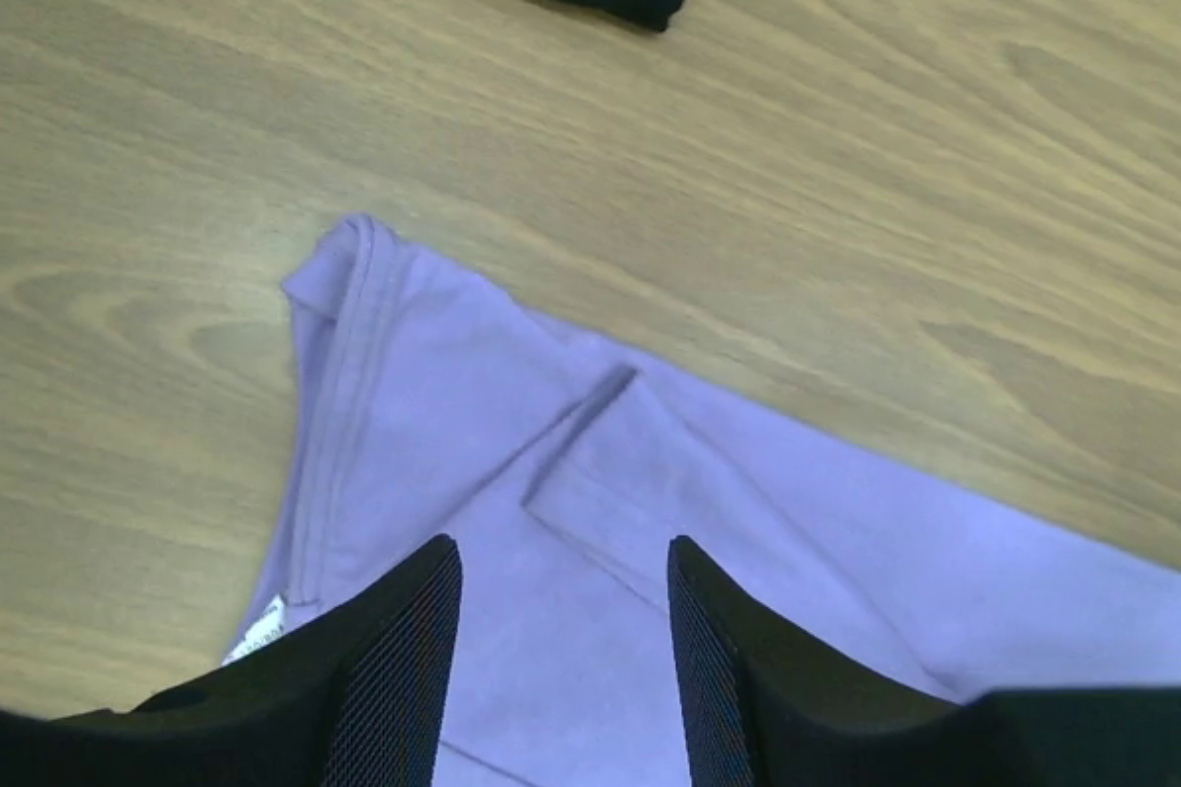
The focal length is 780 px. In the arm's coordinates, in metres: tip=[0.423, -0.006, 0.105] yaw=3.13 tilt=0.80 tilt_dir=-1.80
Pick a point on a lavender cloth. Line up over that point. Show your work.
Lavender cloth: pixel (492, 423)
Where the gripper would land: (510, 481)
Gap right in the image: about -0.005 m
Gap up in the image: about 0.018 m
Image right, in the arm's axes = (cos(yaw), sin(yaw)) = (cos(3.13), sin(3.13)) = (-1.000, 0.012)
Image up, in the arm's axes = (-sin(yaw), cos(yaw)) = (-0.012, -1.000)
Move = gap right * image right + gap up * image up = -0.005 * (-1.000, 0.012) + 0.018 * (-0.012, -1.000) = (0.005, -0.018) m
Goal = tip + move = (0.423, -0.006) + (0.005, -0.018) = (0.428, -0.024) m
Length of the move = sqrt(0.005^2 + (-0.018)^2) = 0.019 m
Lined up before moving (within 0.02 m)? 0.019 < 0.02, so yes
